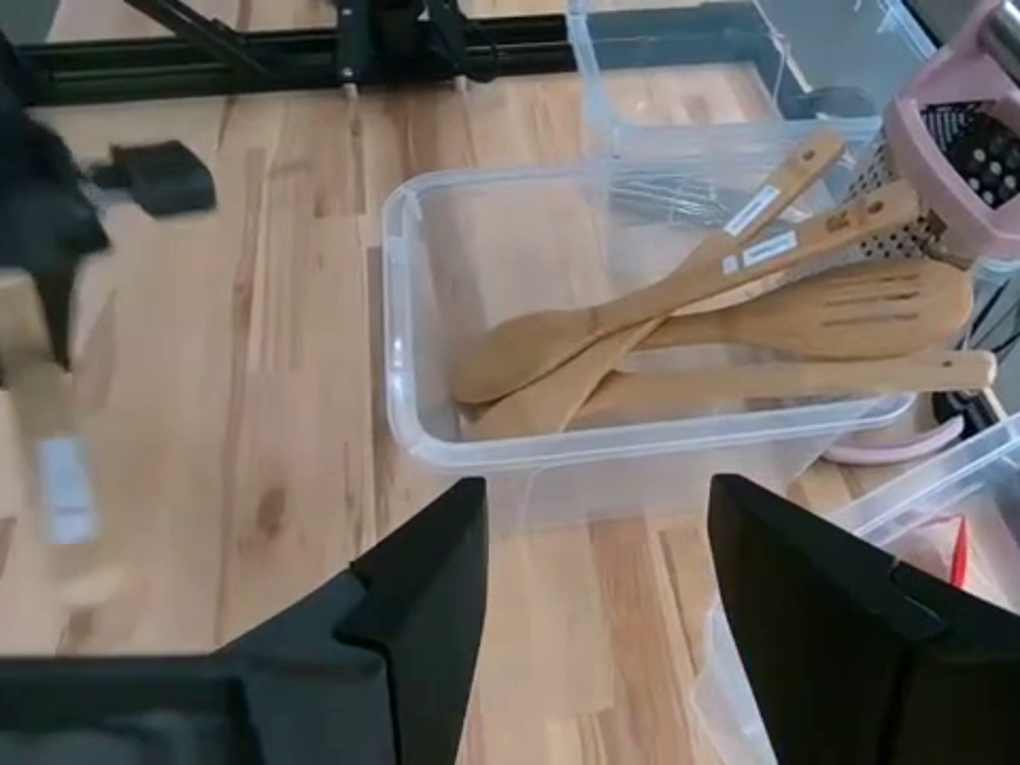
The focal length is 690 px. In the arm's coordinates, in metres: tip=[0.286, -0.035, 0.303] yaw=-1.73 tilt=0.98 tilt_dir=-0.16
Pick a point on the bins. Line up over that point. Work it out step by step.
Bins: pixel (487, 460)
Spot straight below the gripper: (564, 760)
Gap right in the image ≈ -0.035 m
Gap up in the image ≈ 0.098 m
Image right, in the arm's axes = (cos(yaw), sin(yaw)) = (cos(-1.73), sin(-1.73)) = (-0.159, -0.987)
Image up, in the arm's axes = (-sin(yaw), cos(yaw)) = (0.987, -0.159)
Move = gap right * image right + gap up * image up = -0.035 * (-0.159, -0.987) + 0.098 * (0.987, -0.159) = (0.102, 0.019) m
New position = tip + move = (0.286, -0.035) + (0.102, 0.019) = (0.388, -0.016) m
Length of the move = sqrt(0.102^2 + 0.019^2) = 0.104 m
Lined up to begin with (within 0.02 m)? 0.104 >= 0.02, so no
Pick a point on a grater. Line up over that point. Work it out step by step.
Grater: pixel (1012, 147)
Spot straight below the gripper: (564, 760)
Gap right in the image ≈ 0.217 m
Gap up in the image ≈ 0.238 m
Image right, in the arm's axes = (cos(yaw), sin(yaw)) = (cos(-1.73), sin(-1.73)) = (-0.159, -0.987)
Image up, in the arm's axes = (-sin(yaw), cos(yaw)) = (0.987, -0.159)
Move = gap right * image right + gap up * image up = 0.217 * (-0.159, -0.987) + 0.238 * (0.987, -0.159) = (0.200, -0.252) m
New position = tip + move = (0.286, -0.035) + (0.200, -0.252) = (0.486, -0.287) m
Length of the move = sqrt(0.200^2 + (-0.252)^2) = 0.322 m
Lined up to begin with (within 0.02 m)? 0.322 >= 0.02, so no
